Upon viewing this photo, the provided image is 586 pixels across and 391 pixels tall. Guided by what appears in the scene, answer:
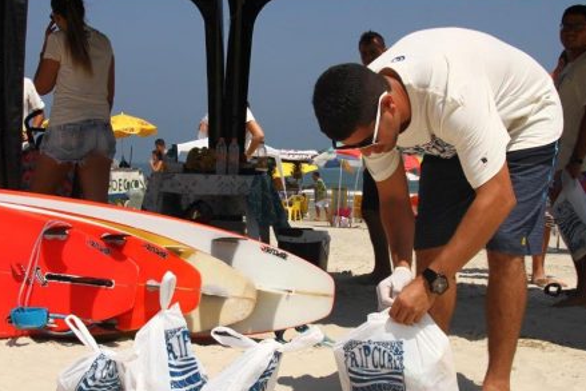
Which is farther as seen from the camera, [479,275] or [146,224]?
[479,275]

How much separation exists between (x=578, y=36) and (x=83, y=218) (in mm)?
3353

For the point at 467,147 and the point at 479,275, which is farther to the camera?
the point at 479,275

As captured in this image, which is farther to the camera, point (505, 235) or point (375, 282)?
point (375, 282)

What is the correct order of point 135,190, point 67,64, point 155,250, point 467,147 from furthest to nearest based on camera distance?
point 135,190 > point 67,64 > point 155,250 > point 467,147

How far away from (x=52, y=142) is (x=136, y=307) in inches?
66.5

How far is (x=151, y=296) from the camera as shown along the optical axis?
3.84 m

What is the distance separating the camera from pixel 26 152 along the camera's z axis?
5955 millimetres

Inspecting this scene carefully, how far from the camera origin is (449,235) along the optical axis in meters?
3.13

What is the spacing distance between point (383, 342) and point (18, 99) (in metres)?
2.53

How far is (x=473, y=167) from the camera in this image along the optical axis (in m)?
2.57

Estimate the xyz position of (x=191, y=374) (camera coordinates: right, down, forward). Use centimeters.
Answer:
(-32, 56, 267)

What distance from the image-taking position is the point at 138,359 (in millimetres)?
2556

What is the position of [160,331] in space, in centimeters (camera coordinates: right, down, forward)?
(-39, 41, 255)

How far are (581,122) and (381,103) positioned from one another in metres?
3.43

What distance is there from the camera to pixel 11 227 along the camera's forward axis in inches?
150

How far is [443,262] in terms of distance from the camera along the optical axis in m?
2.61

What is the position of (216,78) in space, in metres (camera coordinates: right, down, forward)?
(-0.73, -1.12, 8.25)

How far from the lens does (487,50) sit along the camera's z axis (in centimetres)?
287

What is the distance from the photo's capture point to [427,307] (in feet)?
8.84

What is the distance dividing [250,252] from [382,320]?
1.62m

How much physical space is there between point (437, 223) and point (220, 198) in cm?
430

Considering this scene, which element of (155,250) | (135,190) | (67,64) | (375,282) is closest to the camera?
(155,250)
